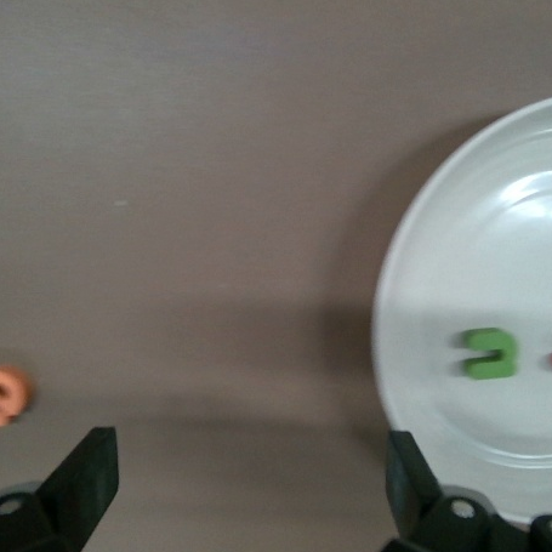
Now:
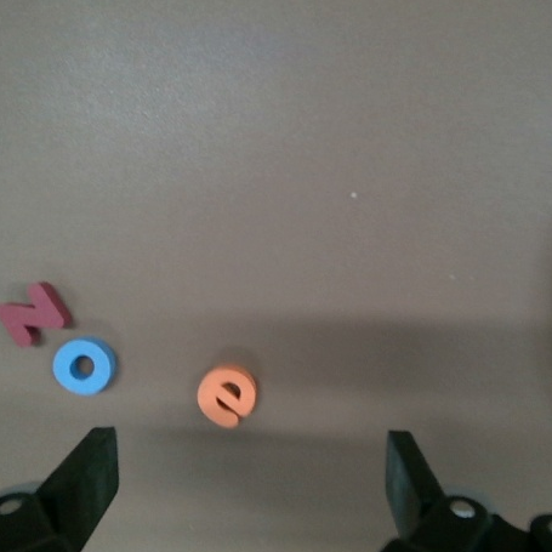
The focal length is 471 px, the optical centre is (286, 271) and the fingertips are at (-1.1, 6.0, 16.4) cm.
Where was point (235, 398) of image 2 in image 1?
[2, 398]
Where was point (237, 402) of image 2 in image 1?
[4, 401]
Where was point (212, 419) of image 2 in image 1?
out of view
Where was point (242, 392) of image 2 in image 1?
[9, 392]
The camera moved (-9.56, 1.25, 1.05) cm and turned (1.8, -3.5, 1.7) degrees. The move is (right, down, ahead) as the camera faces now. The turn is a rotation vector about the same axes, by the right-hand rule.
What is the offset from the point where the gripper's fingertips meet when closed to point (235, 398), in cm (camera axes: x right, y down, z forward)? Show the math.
Same point in image 1: (2, 398)
Lens distortion: small
Corrected for the turn = (2, 398) rotated by (-1.8, 3.5, -1.7) degrees = (41, 417)
Parallax in x = 41 - 235 = -194 px
Pixels from centre = 41 - 286 = -245 px
Depth = (focal length · move right - pixels from centre · move ahead) / parallax = (471 · (-9.56) - (-245) · 1.05) / (-194) = (-4502.76 - (-257.25)) / (-194) = -4245.51 / (-194) = 21.9 cm
Right of the camera = (x - centre x) · depth / focal length = (235 - 286) · 21.9 / 471 = -2.4 cm
Down from the camera = (y - centre y) · depth / focal length = (398 - 271) · 21.9 / 471 = 5.9 cm
Offset = (right, down, depth) - fingertips = (-2.4, 5.9, 21.9) - (-1.1, 6.0, 16.4) = (-1.3, -0.1, 5.5) cm
Is that point where the fingertips would close? no
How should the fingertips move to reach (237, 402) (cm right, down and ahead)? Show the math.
Same point in image 1: (4, 401)
Lens distortion: small
Corrected for the turn = (4, 401) rotated by (-1.8, 3.5, -1.7) degrees = (43, 420)
Parallax in x = 43 - 237 = -194 px
Pixels from centre = 43 - 286 = -243 px
Depth = (focal length · move right - pixels from centre · move ahead) / parallax = (471 · (-9.56) - (-243) · 1.05) / (-194) = (-4502.76 - (-255.15)) / (-194) = -4247.61 / (-194) = 21.9 cm
Right of the camera = (x - centre x) · depth / focal length = (237 - 286) · 21.9 / 471 = -2.3 cm
Down from the camera = (y - centre y) · depth / focal length = (402 - 271) · 21.9 / 471 = 6.1 cm
Offset = (right, down, depth) - fingertips = (-2.3, 6.1, 21.9) - (-1.1, 6.0, 16.4) = (-1.2, 0.1, 5.5) cm
Is that point where the fingertips would close? no
